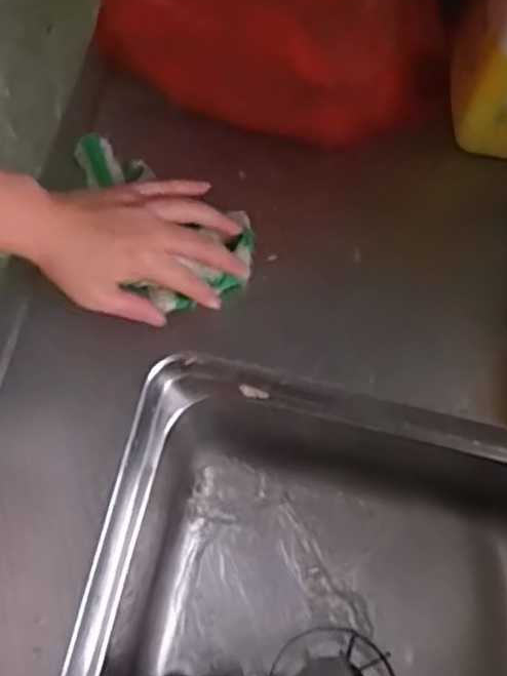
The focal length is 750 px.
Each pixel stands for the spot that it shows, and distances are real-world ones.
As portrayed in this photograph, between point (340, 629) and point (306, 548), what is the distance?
72 mm

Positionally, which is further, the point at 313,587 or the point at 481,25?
the point at 313,587

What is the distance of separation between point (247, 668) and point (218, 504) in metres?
0.139

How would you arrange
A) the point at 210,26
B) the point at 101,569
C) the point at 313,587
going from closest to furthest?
the point at 210,26
the point at 101,569
the point at 313,587

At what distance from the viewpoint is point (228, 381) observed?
1.834ft

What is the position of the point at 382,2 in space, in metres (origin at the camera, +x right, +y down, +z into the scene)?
(0.078, -0.204, 0.442)

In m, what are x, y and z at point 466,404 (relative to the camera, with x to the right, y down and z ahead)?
(0.150, 0.044, 0.551)

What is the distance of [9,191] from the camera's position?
1.440ft

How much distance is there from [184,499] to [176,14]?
1.379 ft

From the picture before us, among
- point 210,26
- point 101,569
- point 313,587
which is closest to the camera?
point 210,26

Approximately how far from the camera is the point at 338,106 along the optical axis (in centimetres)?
53.2

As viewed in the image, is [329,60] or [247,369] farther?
[247,369]

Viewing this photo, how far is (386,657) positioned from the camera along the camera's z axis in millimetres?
679

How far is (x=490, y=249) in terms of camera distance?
22.88 inches

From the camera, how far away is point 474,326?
0.569m

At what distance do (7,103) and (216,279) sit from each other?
0.969 feet

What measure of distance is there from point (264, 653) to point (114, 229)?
0.417 metres

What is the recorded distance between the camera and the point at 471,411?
0.549 meters

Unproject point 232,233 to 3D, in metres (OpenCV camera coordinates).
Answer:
(-0.016, -0.078, 0.543)

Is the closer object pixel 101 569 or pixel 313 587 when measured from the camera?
pixel 101 569

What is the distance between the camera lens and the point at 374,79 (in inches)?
19.88

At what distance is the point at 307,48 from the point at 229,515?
42.6 cm

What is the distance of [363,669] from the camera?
0.690 metres
